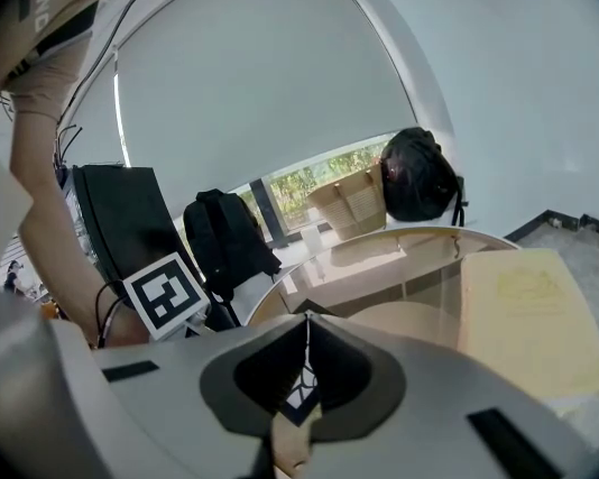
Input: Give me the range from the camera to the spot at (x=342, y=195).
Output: 62.7 cm
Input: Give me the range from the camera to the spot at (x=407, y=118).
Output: 60.6 cm
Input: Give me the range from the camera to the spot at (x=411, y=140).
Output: 45.8 cm
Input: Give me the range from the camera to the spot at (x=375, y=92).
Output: 58.3 cm
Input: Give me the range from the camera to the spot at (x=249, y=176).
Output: 78.0 cm
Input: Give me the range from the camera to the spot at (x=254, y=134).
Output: 70.7 cm
